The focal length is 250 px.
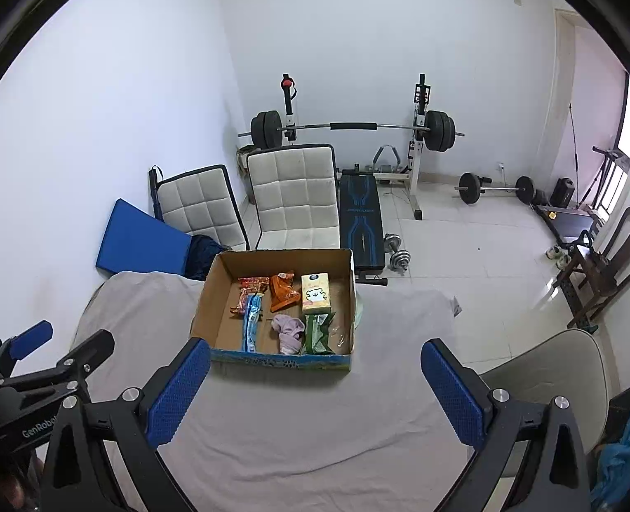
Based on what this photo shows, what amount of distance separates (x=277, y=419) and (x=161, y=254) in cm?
86.2

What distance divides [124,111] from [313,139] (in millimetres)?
1541

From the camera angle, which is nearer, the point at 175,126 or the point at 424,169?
the point at 175,126

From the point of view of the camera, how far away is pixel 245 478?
338mm

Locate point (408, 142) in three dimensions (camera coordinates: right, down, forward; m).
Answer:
(0.793, -0.977, 1.917)

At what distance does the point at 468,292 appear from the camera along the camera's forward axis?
137.9 cm

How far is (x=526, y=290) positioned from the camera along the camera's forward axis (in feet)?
4.290

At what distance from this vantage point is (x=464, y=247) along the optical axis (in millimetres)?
1637

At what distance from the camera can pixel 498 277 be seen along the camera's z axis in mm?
1419

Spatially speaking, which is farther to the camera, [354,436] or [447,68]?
[447,68]

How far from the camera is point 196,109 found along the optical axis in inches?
50.43

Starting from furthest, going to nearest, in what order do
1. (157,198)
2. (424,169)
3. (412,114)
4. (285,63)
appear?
(424,169) > (412,114) > (285,63) > (157,198)

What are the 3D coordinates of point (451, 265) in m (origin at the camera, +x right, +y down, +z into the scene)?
(0.920, 0.055, 1.539)

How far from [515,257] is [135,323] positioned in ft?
7.538

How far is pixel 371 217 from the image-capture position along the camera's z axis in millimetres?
1677

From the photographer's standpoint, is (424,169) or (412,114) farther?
(424,169)

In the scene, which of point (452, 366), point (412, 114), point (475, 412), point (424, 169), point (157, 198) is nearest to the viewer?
point (475, 412)

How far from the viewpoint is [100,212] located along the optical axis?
0.713 metres

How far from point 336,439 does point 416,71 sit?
2.271m

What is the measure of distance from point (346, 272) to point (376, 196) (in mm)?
1322

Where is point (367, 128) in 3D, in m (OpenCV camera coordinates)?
(0.375, -0.917, 1.640)

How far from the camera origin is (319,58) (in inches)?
60.61

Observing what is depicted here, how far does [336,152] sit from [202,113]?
1165 mm
